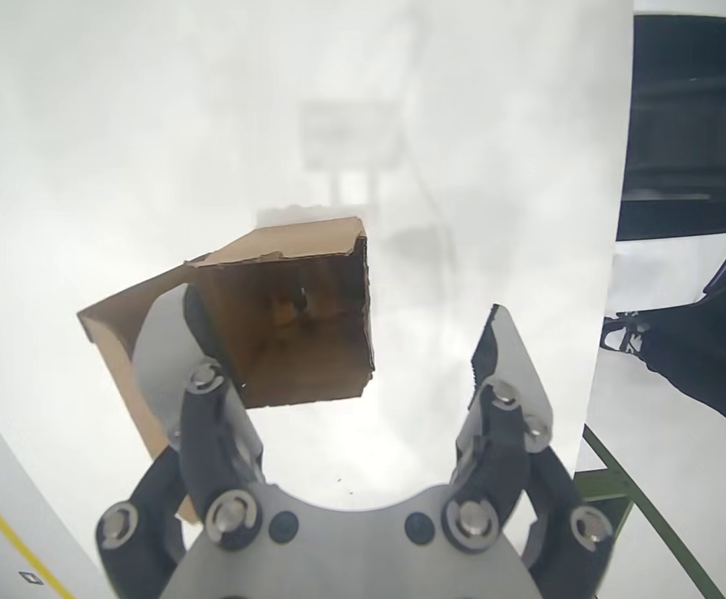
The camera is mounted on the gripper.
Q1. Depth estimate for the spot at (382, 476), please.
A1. 31.7 cm

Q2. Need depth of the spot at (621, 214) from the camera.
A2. 53.5 cm

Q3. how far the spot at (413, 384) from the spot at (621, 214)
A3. 52.3 cm

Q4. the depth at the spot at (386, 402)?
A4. 28.8 cm

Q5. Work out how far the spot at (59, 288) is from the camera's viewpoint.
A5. 23.5 cm

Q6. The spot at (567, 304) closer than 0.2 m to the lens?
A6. no

